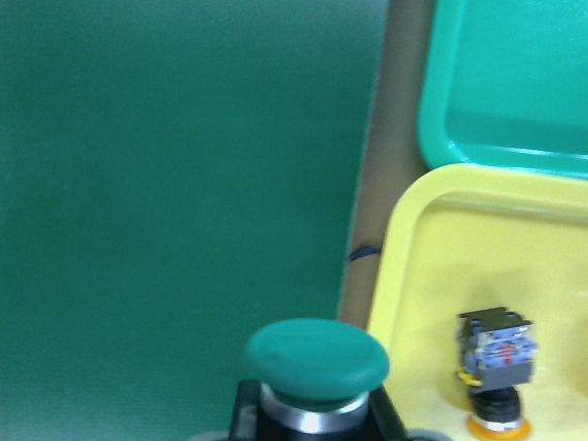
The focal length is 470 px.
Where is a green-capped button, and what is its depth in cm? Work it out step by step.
Position in the image: (312, 360)
Edge pixels: (245, 359), (388, 359)
Apparent span = 388 − 245 = 143 px
True span ≈ 4.1 cm
Distance = focal length × true span ÷ apparent span = 470 × 4.1 ÷ 143 = 13.5 cm
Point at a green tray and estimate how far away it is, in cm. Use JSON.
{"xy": [511, 99], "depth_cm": 27.4}
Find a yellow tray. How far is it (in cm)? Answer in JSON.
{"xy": [481, 237], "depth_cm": 29.0}
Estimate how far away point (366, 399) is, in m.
0.13
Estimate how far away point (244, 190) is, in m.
0.20
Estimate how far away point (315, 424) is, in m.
0.12
